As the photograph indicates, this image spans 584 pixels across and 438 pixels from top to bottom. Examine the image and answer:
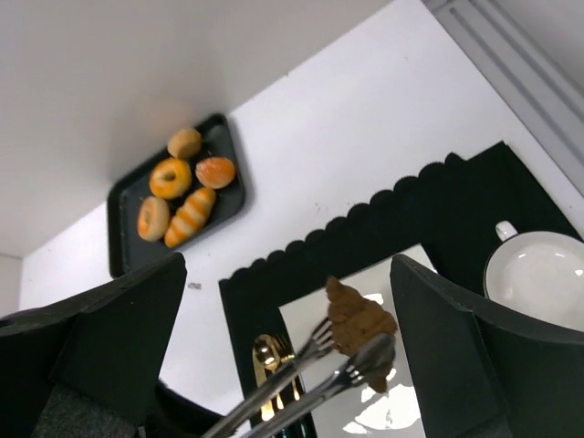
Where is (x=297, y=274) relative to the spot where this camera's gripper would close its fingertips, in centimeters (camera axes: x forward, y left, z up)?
(37.7, -0.3, -6.6)

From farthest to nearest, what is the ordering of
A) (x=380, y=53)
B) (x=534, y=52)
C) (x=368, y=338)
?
(x=380, y=53)
(x=534, y=52)
(x=368, y=338)

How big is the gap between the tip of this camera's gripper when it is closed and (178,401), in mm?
244

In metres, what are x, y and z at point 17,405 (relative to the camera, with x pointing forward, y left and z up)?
(0.065, 0.052, -0.035)

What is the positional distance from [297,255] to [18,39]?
1.637ft

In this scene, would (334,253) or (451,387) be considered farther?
(334,253)

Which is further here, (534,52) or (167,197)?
(167,197)

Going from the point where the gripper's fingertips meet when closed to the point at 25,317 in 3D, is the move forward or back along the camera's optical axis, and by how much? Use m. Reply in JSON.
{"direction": "back", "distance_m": 0.068}

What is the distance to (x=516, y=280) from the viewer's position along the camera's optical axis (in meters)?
0.379

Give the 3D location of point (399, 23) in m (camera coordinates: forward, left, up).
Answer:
(0.595, -0.166, 0.323)

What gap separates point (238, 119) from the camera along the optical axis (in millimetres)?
703

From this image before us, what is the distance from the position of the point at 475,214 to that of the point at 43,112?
0.698 metres

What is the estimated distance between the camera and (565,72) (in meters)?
0.454

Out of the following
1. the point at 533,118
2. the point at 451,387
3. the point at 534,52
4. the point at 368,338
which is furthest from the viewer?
the point at 534,52

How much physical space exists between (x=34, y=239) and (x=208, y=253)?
0.561 meters

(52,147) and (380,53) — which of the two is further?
(52,147)

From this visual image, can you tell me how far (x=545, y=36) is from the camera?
47.8 cm

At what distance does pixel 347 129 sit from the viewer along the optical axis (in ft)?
1.886

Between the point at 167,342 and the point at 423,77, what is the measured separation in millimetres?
538

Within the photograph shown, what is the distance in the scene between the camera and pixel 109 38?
0.534 metres

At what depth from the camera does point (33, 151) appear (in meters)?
0.663

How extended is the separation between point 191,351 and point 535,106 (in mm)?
612

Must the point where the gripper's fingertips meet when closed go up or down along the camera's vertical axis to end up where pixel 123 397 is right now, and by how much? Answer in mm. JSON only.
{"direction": "down", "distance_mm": 32}

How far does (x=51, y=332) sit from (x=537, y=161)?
49.8cm

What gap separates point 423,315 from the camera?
0.360 ft

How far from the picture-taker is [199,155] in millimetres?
720

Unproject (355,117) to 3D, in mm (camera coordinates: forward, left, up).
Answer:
(575, -89, 159)
